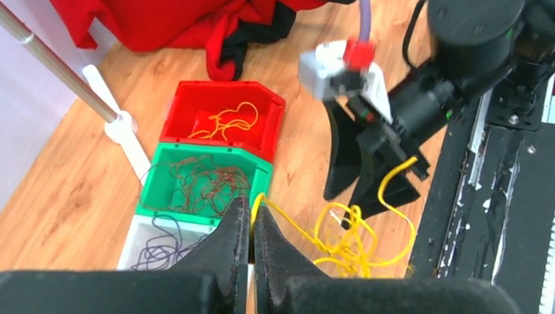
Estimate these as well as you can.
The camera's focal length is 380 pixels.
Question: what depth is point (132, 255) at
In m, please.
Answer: 0.525

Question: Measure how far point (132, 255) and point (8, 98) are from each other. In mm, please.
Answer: 387

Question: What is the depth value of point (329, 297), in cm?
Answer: 3.4

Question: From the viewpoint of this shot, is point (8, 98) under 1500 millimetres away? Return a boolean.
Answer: true

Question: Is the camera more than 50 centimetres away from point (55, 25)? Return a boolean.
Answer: true

